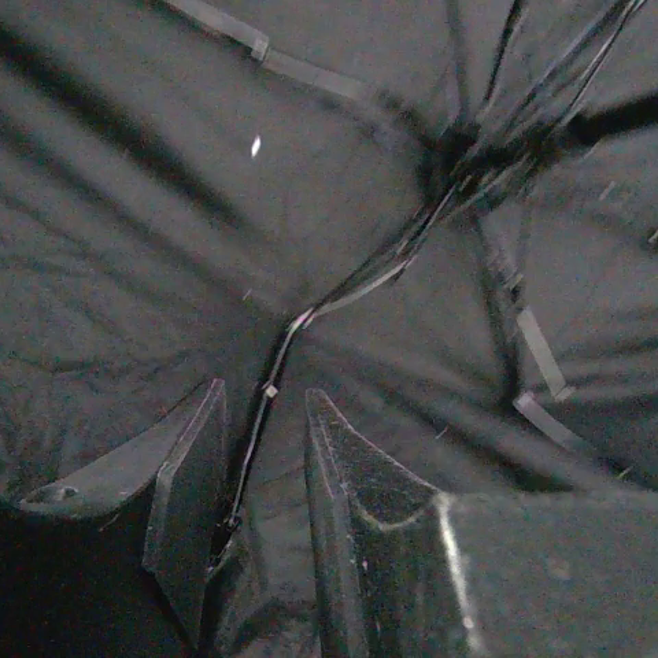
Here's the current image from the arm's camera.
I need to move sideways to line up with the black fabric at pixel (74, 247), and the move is 10 cm left.
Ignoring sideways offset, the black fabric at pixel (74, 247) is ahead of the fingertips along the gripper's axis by 12 cm.
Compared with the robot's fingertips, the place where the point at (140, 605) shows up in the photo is lower.
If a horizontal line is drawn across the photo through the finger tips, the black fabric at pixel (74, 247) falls above it.
